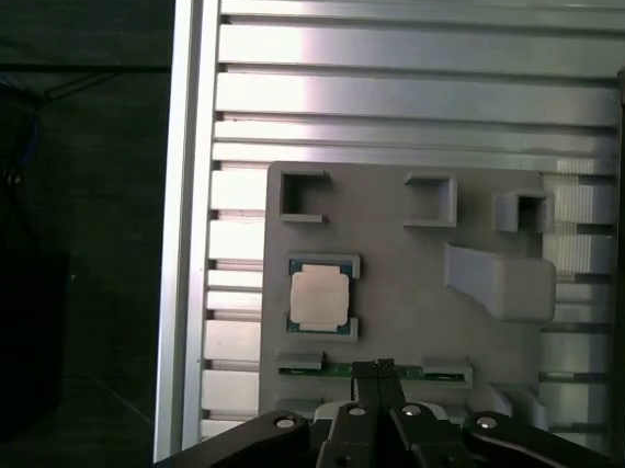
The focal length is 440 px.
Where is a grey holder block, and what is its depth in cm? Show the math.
Pixel: (515, 287)
Edge pixels: (493, 316), (503, 255)
Size in pixels = sqrt((503 - 493)^2 + (316 - 255)^2) = 62 px
Physical size ≈ 2.9 cm
Depth = focal length * physical size / size in pixels = 440 * 2.9 / 62 = 20.6 cm
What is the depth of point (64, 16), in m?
1.22
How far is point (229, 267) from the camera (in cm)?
35.0
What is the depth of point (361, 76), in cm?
35.3
